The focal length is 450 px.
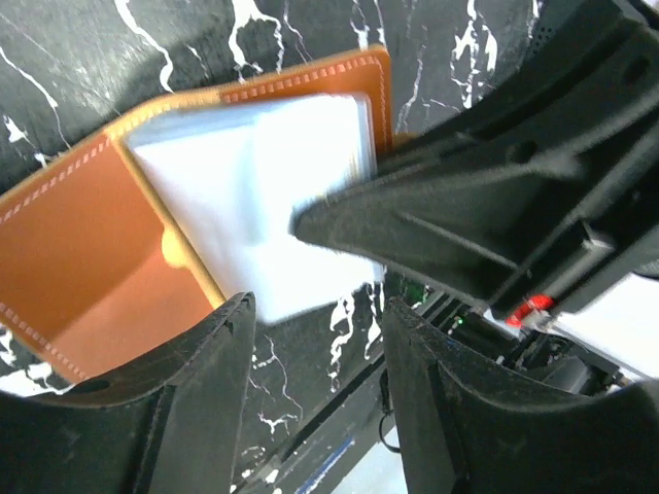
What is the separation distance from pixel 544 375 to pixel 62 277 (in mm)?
368

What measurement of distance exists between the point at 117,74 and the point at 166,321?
92 millimetres

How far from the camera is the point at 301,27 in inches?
7.03

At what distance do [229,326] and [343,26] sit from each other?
145 mm

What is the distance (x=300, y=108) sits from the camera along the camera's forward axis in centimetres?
13.8

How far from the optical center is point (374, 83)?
152 millimetres

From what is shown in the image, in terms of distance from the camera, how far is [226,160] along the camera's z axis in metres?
0.140

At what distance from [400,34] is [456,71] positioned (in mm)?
67

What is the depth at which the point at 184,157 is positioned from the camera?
0.460ft

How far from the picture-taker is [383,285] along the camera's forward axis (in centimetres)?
32.6

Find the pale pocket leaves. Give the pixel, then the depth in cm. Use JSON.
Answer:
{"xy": [255, 185], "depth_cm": 14.7}

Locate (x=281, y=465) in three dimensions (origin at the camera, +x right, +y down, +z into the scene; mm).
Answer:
(-37, 169, 339)

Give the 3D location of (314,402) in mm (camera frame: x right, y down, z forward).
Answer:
(-11, 116, 330)

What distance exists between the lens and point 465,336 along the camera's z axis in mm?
433

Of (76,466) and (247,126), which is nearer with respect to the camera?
(76,466)

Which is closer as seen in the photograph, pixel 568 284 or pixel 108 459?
pixel 108 459

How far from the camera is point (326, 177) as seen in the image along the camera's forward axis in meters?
0.153

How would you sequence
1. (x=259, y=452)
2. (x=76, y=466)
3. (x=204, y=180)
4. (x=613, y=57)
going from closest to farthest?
(x=76, y=466) < (x=613, y=57) < (x=204, y=180) < (x=259, y=452)
